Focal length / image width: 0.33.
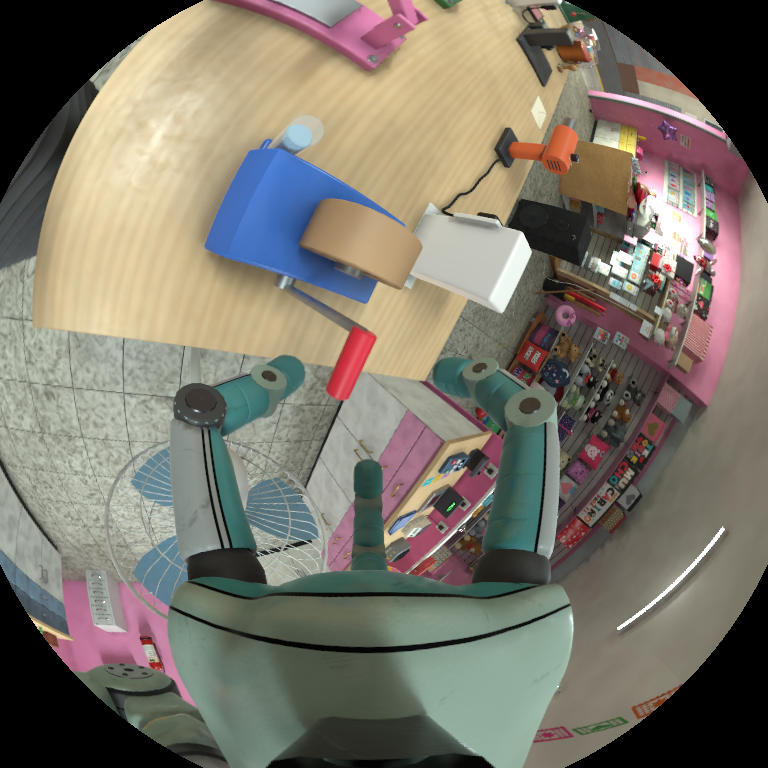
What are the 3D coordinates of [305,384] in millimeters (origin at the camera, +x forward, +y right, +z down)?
(1556, -493, 3)

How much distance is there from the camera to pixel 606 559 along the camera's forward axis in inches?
77.27

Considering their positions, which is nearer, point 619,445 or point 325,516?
point 325,516

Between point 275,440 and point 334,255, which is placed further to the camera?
point 275,440

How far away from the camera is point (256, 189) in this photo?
0.540ft

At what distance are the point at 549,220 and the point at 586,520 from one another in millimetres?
3791

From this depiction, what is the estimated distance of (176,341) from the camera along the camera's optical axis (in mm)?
267

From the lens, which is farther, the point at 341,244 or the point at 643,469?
the point at 643,469

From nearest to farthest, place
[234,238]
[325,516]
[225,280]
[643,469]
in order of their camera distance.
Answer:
[234,238] → [225,280] → [325,516] → [643,469]

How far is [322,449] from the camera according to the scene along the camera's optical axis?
195.5cm

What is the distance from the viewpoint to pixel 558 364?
307.6 centimetres

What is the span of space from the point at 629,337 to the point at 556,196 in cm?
213.1

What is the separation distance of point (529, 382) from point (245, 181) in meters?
3.927

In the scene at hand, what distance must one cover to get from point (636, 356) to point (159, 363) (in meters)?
5.059

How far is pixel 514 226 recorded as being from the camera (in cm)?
181.3

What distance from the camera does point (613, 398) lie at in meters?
2.695

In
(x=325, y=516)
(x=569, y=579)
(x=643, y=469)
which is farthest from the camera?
(x=569, y=579)

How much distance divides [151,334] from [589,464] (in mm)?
4215

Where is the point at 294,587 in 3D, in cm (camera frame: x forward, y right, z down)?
(2.4, -1.2, 2.6)

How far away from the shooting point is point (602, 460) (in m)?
2.710

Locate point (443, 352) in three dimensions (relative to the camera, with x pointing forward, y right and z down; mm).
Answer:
(2314, 551, -292)

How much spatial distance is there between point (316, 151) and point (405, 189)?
16.9 cm

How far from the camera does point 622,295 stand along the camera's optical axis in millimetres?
2140
